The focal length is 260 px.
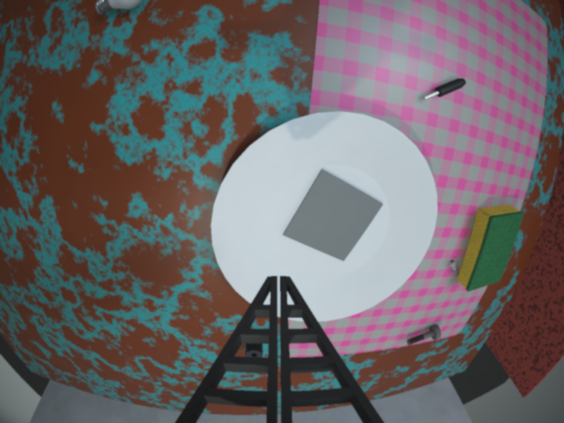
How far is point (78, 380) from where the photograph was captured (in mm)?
365

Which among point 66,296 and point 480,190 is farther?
point 66,296

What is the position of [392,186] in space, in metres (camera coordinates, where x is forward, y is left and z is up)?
(0.223, -0.101, 0.023)

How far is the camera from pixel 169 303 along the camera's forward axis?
0.894 ft

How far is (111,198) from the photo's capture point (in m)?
0.22

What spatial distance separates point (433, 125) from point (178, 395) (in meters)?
0.56

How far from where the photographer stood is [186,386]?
353mm

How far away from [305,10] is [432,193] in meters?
0.19

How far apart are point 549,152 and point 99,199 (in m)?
0.57

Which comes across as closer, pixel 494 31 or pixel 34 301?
pixel 494 31

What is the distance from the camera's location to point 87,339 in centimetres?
30.2

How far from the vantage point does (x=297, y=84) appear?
192 millimetres

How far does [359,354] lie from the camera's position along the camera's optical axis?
0.34 m

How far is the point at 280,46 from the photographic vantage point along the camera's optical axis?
0.584 ft

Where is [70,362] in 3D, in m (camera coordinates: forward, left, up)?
(0.335, 0.417, -0.298)

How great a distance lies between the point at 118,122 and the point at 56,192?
117mm
